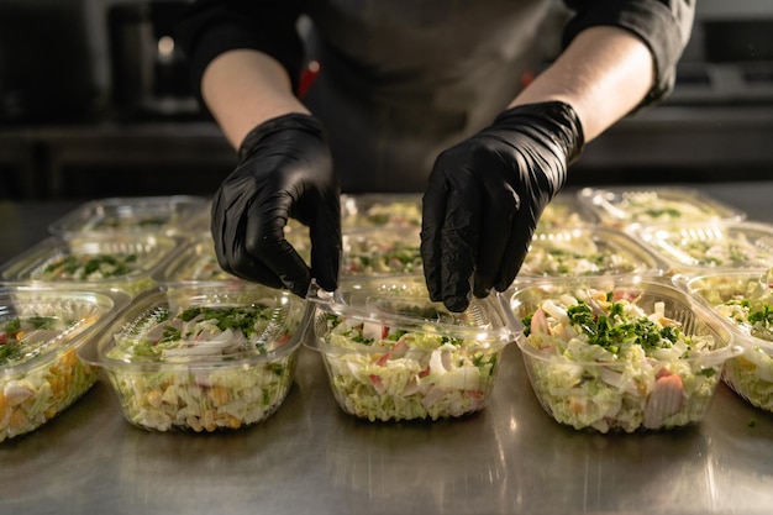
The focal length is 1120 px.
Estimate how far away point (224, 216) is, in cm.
83.5
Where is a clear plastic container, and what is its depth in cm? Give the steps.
Pixel: (619, 351)
Opposite edges: (510, 311), (720, 373)
Size in pixels = √((720 - 510)² + (373 - 311)²) = 219 px
Actual size ≈ 14.8 cm
Distance from the camera = focal length × actual size / size in pixels = 1120 × 14.8 / 219 = 75.7 cm
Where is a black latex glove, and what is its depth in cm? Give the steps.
Pixel: (493, 200)
Opposite edges: (434, 299), (555, 101)
Size in pixels = √((555 - 434)² + (299 - 101)²) = 232 px
Actual size ≈ 16.5 cm
Distance from the camera = focal length × actual size / size in pixels = 1120 × 16.5 / 232 = 79.7 cm
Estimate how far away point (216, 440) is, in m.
0.753
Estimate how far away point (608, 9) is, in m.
0.985
